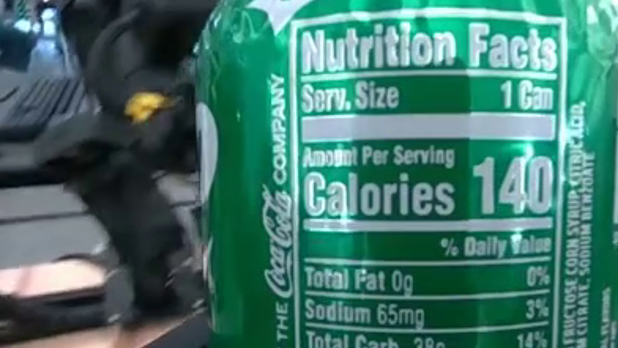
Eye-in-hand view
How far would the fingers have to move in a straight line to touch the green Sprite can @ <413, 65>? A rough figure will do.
6 centimeters
